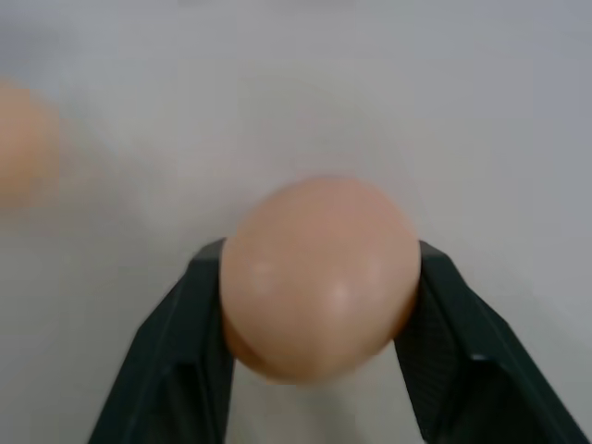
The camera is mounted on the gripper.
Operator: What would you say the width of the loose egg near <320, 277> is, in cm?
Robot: approx. 3.8 cm
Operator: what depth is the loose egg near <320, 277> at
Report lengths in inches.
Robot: approx. 2.4 in
